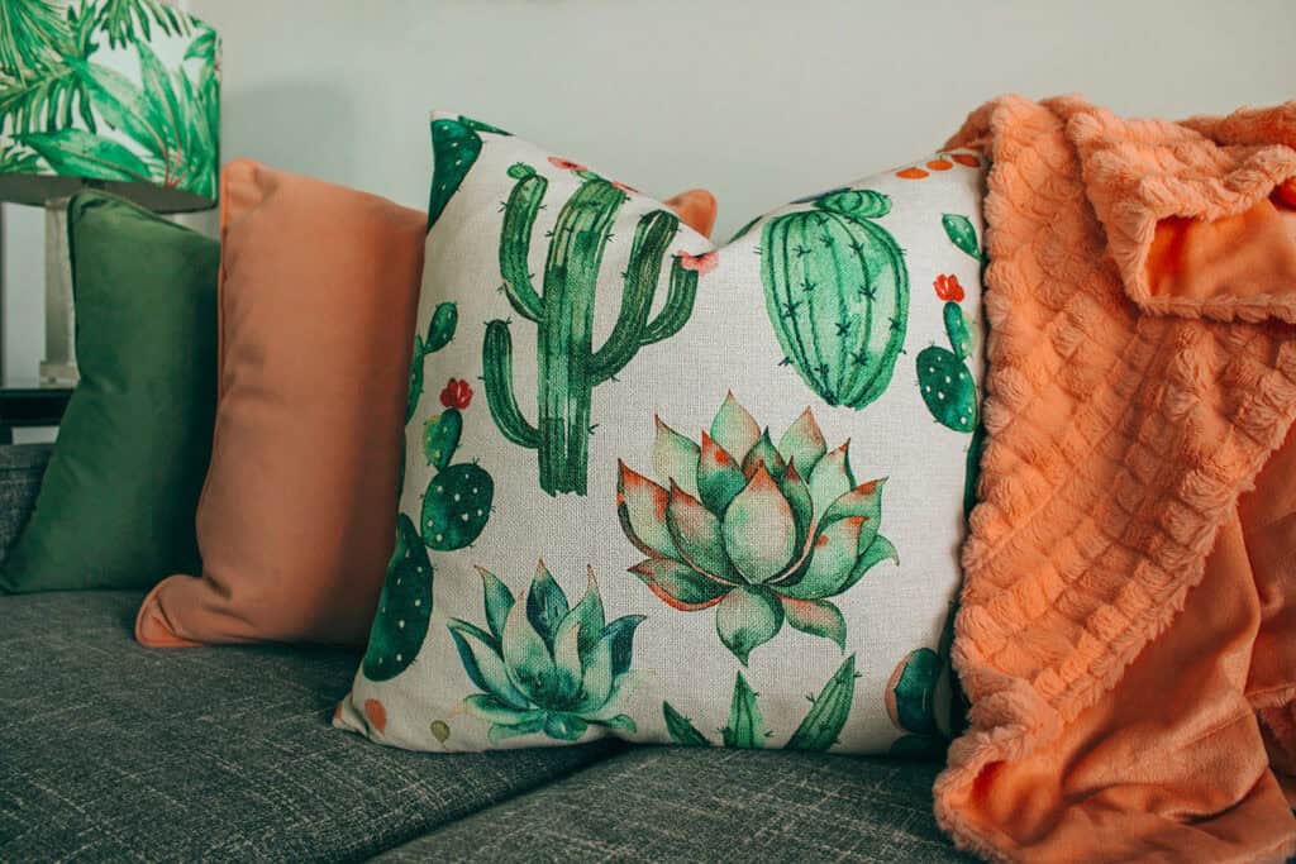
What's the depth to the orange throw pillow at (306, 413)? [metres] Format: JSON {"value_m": 1.183}
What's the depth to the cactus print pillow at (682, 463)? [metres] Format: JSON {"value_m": 0.964}
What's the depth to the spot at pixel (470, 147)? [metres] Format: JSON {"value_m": 1.112}
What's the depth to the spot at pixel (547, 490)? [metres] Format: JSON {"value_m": 0.981}
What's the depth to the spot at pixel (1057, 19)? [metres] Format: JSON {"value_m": 1.392}
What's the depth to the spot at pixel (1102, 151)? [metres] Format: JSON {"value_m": 1.023}
